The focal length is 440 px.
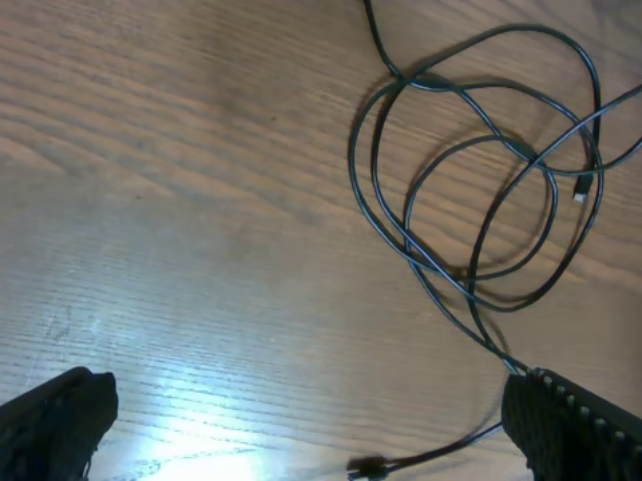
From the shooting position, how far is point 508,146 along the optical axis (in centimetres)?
37.1

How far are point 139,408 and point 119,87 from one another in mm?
225

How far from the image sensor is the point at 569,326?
412 millimetres

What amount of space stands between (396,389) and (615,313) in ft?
0.782

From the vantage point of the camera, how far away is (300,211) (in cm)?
32.9

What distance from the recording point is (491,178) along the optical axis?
373 millimetres

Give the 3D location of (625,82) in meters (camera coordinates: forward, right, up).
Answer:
(0.402, 0.280, 0.146)

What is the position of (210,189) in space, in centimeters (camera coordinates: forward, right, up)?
(30.9, -7.9, 3.7)

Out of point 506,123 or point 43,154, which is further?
point 506,123

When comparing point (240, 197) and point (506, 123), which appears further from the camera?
point (506, 123)

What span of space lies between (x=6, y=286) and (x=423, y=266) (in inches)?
11.84

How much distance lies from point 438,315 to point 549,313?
0.116 metres

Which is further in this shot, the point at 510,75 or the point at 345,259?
the point at 510,75

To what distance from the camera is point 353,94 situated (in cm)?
33.2

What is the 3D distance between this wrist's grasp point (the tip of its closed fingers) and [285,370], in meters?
0.254

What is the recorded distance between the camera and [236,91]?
0.308 m

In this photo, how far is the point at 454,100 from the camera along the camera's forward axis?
14.01 inches

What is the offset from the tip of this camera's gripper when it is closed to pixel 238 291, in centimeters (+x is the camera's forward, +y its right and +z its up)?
(22.7, -5.8, -0.4)

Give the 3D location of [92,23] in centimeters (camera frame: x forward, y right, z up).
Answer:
(27.8, -14.9, 14.2)

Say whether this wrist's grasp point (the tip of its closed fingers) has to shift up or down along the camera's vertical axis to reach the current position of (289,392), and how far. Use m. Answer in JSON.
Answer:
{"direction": "down", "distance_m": 0.086}

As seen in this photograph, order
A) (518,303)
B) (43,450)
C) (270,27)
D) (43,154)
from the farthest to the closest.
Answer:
(518,303) > (270,27) > (43,154) > (43,450)

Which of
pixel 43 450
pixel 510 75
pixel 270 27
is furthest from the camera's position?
pixel 510 75

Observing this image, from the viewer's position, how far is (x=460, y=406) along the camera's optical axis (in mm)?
387

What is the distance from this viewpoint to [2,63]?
0.266 metres

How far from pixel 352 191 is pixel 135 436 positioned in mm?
243

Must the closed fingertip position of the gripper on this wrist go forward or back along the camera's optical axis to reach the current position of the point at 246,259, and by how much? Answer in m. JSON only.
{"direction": "forward", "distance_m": 0.226}

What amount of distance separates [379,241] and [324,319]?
0.250 ft
